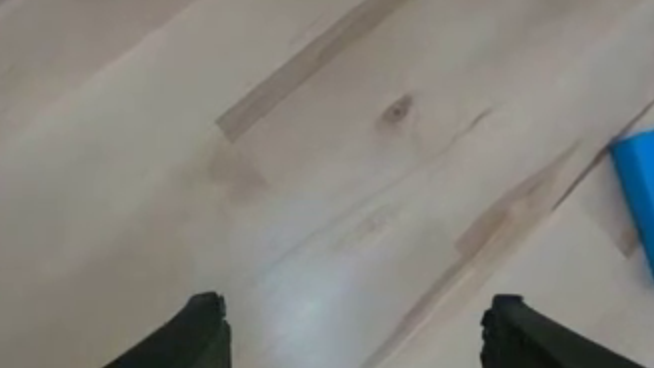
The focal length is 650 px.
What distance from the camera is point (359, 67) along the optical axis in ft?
0.96

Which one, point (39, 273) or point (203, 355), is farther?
point (39, 273)

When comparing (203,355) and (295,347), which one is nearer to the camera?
(203,355)

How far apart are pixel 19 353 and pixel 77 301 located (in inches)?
1.09

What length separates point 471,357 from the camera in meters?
0.28

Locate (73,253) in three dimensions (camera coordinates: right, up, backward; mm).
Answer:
(-98, -27, -245)

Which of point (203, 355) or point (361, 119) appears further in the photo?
point (361, 119)

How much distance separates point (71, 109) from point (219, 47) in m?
0.07

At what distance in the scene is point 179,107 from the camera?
26.5 centimetres

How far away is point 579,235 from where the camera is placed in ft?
1.02

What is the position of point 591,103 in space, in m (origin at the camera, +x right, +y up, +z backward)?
(0.129, 0.039, -0.324)

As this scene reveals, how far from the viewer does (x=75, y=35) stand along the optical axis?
0.845 feet

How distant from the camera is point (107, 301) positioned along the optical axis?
0.25m

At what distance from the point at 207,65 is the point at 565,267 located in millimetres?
187

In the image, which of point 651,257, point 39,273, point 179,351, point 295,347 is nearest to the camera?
point 179,351

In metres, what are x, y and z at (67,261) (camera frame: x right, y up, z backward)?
(-0.100, -0.030, -0.244)

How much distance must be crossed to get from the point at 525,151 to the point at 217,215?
0.15m

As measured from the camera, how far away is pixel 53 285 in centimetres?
24.1

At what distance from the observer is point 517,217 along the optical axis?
302mm

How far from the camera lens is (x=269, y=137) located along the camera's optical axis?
10.80 inches

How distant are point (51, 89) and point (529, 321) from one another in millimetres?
217

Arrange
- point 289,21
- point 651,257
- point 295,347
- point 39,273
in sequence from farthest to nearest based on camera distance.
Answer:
point 651,257 > point 289,21 > point 295,347 > point 39,273

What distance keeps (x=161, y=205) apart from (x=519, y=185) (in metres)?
0.16
